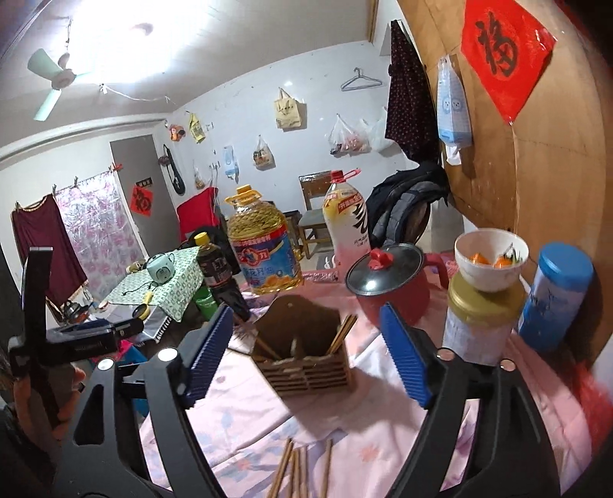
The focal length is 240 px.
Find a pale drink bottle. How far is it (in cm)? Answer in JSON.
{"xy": [346, 220], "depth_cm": 53.3}
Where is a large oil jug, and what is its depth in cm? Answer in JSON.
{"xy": [263, 251], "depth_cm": 59.1}
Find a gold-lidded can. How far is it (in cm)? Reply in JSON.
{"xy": [479, 326], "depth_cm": 24.0}
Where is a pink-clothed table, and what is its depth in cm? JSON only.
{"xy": [245, 418], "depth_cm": 34.1}
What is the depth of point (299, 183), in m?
2.573
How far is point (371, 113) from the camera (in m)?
2.073
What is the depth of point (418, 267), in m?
0.400
